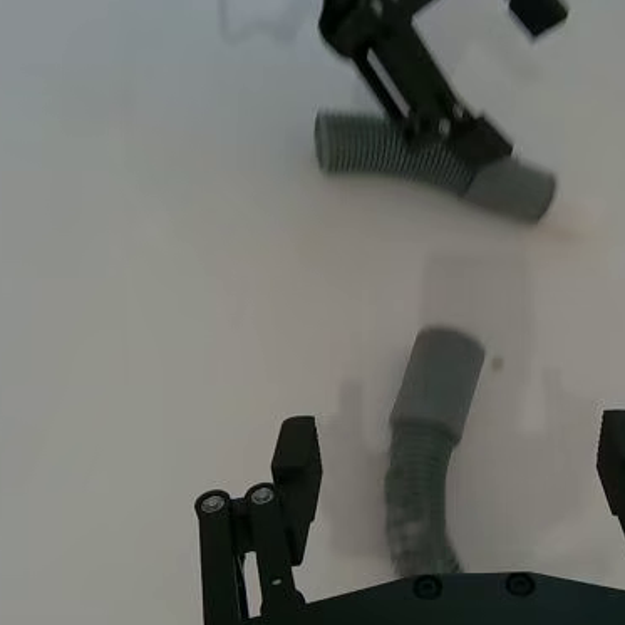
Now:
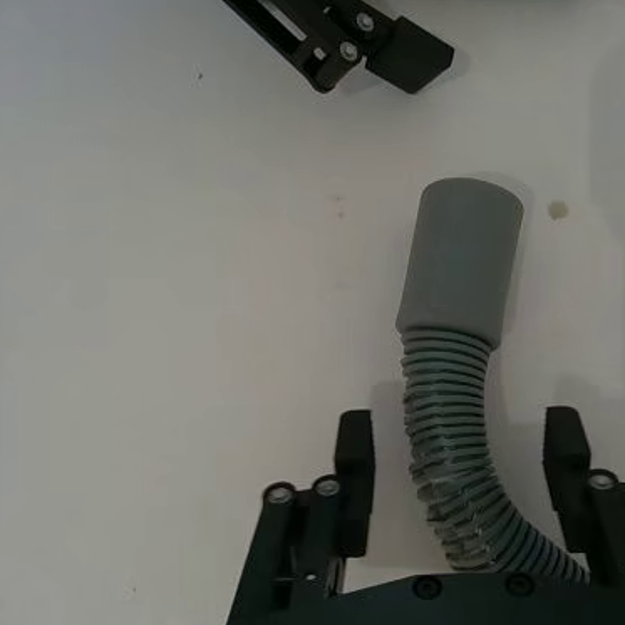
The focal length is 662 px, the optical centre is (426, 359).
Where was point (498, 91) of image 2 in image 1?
[471, 275]
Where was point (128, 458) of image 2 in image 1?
[153, 477]
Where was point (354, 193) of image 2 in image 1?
[363, 318]
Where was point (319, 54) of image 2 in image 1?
moved
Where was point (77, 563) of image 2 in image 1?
[90, 557]
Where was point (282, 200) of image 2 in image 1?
[310, 309]
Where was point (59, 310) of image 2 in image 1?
[116, 348]
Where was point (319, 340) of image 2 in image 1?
[322, 418]
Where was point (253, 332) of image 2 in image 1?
[273, 400]
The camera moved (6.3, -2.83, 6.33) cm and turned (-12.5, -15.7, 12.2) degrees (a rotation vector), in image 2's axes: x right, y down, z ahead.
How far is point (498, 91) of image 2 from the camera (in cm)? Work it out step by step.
In image 1: (471, 275)
Lens distortion: small
Without the rotation = (471, 275) rotated by (12.5, 15.7, -12.2) degrees = (631, 83)
Parallax in x = 631 − 498 = 133 px
Pixels from centre = 631 − 426 = 205 px
Depth = (focal length × move right − pixels from centre × move ahead) / parallax = (662 × 6.3 − 205 × 6.33) / 133 = (4170.6 − 1297.65) / 133 = 2872.95 / 133 = 21.6 cm
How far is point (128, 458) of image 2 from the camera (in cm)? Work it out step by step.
In image 1: (153, 477)
Lens distortion: small
Without the rotation = (153, 477) rotated by (12.5, 15.7, -12.2) degrees = (364, 360)
Parallax in x = 364 − 128 = 236 px
Pixels from centre = 364 − 426 = -62 px
Depth = (focal length × move right − pixels from centre × move ahead) / parallax = (662 × 6.3 − (-62) × 6.33) / 236 = (4170.6 − (-392.46)) / 236 = 4563.06 / 236 = 19.3 cm
